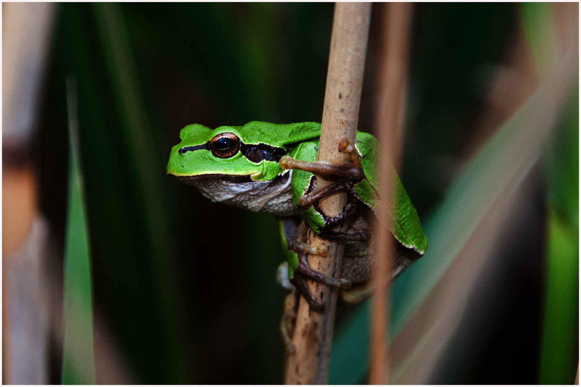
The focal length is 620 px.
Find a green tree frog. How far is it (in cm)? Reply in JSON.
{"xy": [296, 197], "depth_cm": 8.2}
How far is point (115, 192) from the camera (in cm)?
11.1
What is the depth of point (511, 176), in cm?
9.8
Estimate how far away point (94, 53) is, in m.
0.104
